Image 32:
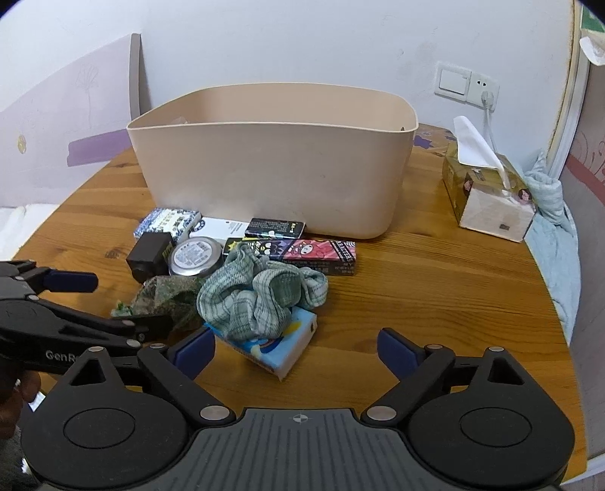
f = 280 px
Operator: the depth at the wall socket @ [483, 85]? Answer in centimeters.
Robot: The wall socket @ [483, 85] sits about 47.5 cm away.
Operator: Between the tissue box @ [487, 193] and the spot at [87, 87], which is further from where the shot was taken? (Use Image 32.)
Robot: The spot at [87, 87], I'd say.
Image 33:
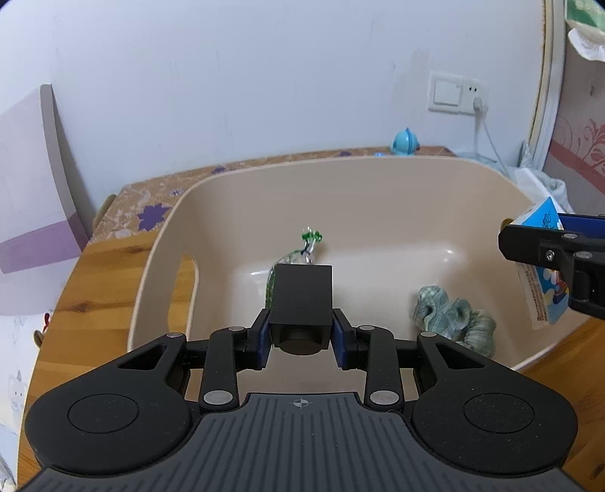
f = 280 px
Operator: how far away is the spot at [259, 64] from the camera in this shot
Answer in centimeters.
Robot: Estimated at 42.5 cm.
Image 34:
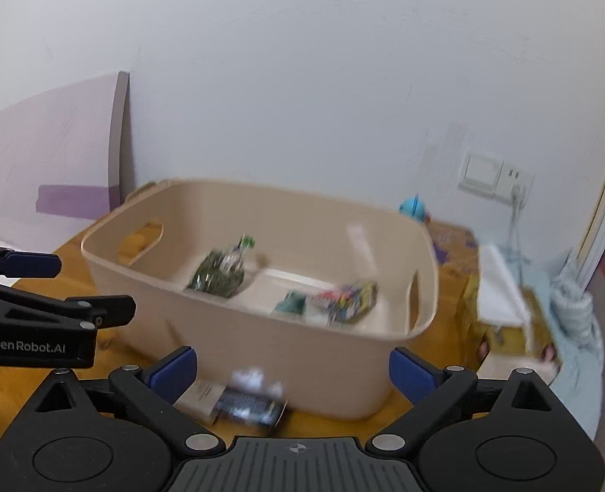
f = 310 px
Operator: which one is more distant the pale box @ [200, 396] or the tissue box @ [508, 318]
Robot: Looks like the tissue box.
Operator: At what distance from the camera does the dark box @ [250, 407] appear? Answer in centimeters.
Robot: It's about 22.0 cm away.
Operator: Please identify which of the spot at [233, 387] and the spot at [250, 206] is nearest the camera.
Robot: The nearer one is the spot at [233, 387].
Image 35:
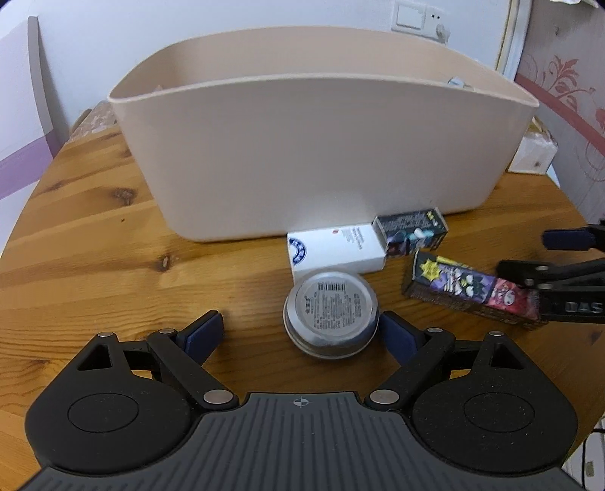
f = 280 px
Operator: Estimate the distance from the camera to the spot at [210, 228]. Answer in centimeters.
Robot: 17.6 cm from the camera.
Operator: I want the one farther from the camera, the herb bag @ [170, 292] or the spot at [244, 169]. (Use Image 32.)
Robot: The spot at [244, 169], by depth.
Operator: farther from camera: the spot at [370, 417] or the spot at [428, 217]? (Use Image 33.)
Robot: The farther one is the spot at [428, 217].
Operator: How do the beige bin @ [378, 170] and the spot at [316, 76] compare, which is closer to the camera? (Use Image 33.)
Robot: The beige bin @ [378, 170] is the nearer one.
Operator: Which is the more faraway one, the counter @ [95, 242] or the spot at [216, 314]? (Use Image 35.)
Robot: The counter @ [95, 242].
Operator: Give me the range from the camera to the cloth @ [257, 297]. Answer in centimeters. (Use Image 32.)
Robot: 17.6 cm, roughly.
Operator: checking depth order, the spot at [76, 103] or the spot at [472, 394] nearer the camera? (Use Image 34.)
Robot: the spot at [472, 394]
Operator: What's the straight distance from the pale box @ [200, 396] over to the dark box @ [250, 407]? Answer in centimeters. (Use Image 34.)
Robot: It comes to 4.4 cm.
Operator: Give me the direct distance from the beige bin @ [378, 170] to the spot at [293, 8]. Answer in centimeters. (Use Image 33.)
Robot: Around 37.3 cm, point to point.
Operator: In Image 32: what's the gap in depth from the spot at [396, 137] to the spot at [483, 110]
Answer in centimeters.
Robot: Approximately 34.0 cm.
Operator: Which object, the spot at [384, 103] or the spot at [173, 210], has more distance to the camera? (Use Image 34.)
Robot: The spot at [384, 103] is the farther one.
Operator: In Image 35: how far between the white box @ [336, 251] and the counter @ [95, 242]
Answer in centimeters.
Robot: About 20.5 cm.
